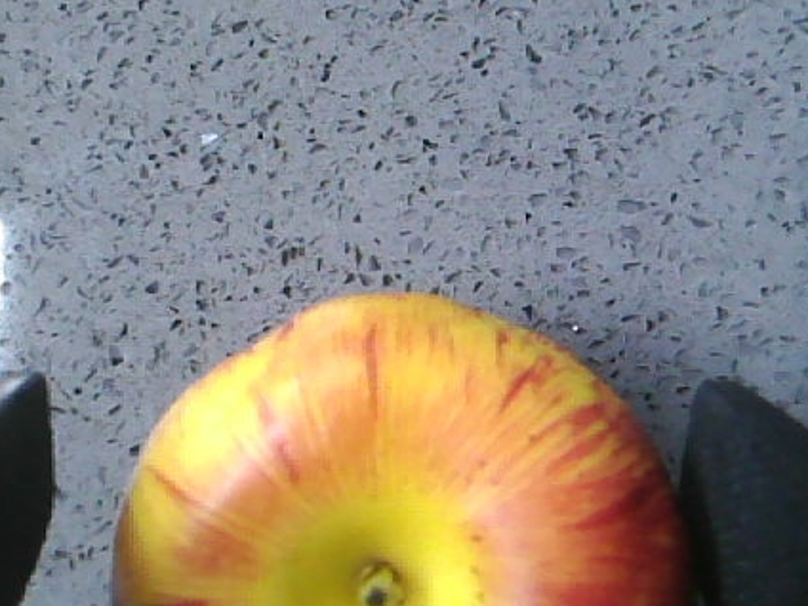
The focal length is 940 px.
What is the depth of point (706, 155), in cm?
17.4
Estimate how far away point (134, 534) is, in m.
0.11
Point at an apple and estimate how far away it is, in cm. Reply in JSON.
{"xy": [401, 502], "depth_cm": 10.2}
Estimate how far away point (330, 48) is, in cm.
18.8
